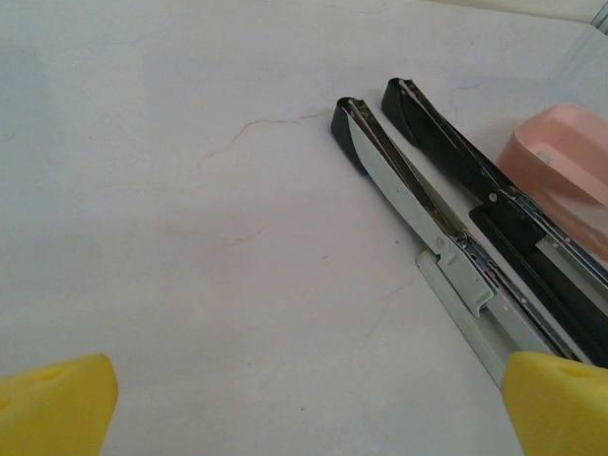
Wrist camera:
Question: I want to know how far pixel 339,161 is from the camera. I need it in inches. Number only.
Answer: 11.6

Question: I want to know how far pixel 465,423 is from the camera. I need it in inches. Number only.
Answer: 7.5

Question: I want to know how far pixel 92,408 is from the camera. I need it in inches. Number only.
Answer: 3.4

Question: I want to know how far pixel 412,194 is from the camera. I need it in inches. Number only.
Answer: 9.8

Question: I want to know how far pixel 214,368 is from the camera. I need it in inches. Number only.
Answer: 7.1

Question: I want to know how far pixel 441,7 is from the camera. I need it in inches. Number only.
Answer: 22.5

